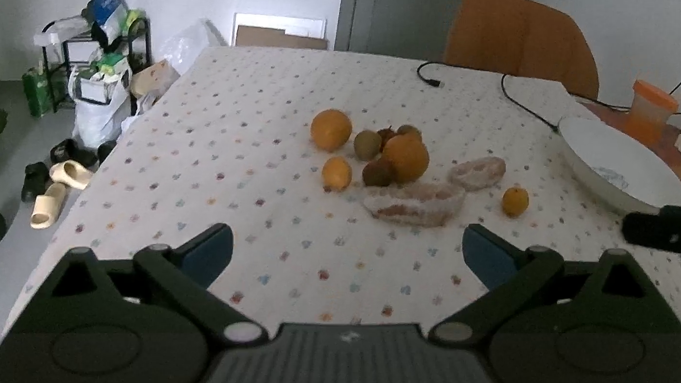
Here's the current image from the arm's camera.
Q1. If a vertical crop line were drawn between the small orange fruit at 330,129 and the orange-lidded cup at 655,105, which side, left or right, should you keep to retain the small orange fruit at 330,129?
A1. left

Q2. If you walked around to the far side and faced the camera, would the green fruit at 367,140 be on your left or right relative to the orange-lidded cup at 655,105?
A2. right

